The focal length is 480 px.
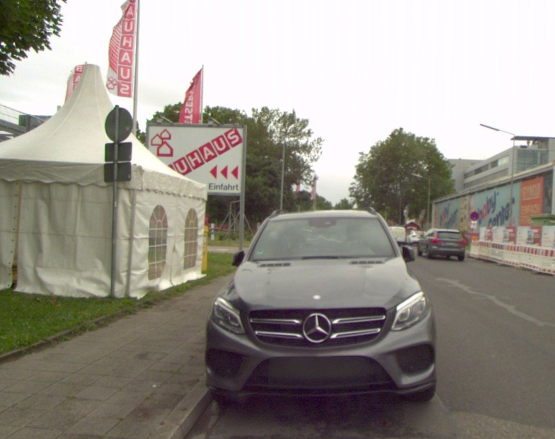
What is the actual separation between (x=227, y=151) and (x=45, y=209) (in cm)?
1221

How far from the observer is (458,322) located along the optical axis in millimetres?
7946

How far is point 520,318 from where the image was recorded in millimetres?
8391

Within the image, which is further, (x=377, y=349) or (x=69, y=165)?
(x=69, y=165)

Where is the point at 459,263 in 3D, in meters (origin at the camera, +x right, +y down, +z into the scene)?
(8.79, 2.13, 22.22)

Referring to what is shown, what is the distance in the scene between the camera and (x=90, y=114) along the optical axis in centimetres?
1041

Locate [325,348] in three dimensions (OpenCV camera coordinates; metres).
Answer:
(0.36, 0.91, 3.35)

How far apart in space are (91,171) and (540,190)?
40060 mm

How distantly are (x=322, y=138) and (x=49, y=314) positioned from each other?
65304 millimetres

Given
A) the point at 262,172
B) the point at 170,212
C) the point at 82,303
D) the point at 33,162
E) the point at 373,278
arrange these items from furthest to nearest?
the point at 262,172 → the point at 170,212 → the point at 33,162 → the point at 82,303 → the point at 373,278

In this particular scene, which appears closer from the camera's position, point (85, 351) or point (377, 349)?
point (377, 349)

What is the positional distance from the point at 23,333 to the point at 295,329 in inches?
181

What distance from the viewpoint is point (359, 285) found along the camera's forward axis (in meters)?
4.12

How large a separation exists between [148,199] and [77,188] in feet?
3.87

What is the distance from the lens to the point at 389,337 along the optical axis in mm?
3514

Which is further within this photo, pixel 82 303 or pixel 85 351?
pixel 82 303

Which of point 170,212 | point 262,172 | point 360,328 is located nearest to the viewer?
point 360,328

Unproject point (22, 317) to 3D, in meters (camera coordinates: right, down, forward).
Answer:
(-3.60, 1.41, 7.30)

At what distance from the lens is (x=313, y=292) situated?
3996 mm

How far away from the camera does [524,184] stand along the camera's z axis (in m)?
43.2

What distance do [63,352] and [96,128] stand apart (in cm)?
555

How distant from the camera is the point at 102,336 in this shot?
688 centimetres

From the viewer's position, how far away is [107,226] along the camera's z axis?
8698mm
